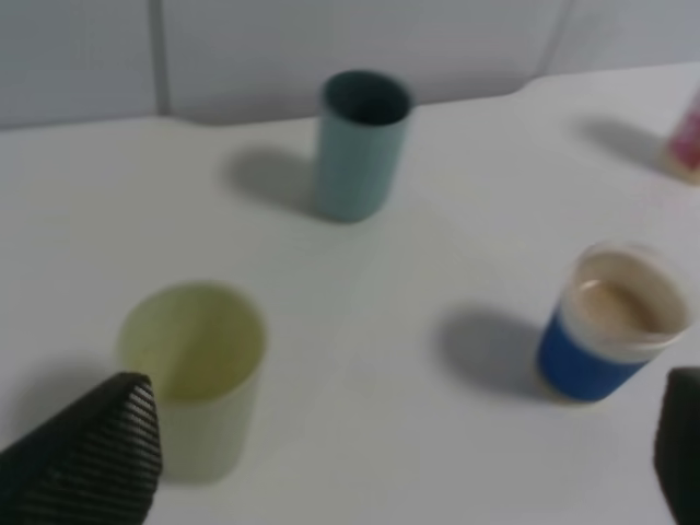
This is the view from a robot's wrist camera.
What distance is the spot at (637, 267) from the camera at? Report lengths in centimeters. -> 41.7 cm
